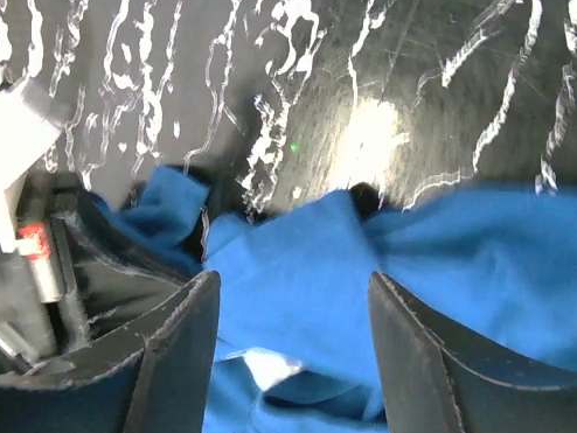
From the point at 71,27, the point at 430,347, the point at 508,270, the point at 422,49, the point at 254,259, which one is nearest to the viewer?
the point at 430,347

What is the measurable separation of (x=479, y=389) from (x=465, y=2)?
19.7 cm

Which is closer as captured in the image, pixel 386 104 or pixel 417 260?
pixel 417 260

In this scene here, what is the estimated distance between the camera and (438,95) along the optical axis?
0.722 ft

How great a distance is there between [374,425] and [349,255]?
0.097 m

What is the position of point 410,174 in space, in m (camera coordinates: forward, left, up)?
(0.235, -0.063, 0.022)

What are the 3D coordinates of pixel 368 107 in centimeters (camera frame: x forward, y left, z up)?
(24.0, -4.2, 5.7)

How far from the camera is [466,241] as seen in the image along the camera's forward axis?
209 millimetres

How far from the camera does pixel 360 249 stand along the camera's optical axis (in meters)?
0.225

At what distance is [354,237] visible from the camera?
228 millimetres

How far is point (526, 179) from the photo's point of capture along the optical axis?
0.207m

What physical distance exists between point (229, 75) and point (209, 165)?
0.060 metres

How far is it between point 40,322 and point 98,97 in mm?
181

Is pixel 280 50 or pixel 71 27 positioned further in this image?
pixel 71 27

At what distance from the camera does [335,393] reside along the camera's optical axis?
0.255 metres

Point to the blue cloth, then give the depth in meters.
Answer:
(480, 252), 0.202 meters

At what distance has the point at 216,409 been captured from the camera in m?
0.306

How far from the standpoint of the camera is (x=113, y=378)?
6.8 centimetres
